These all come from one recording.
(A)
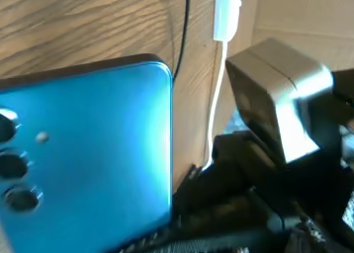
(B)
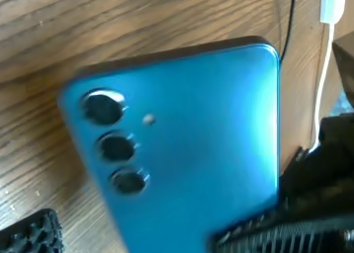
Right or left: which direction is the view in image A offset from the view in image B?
right

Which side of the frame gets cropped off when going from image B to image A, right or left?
left

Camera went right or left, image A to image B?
left

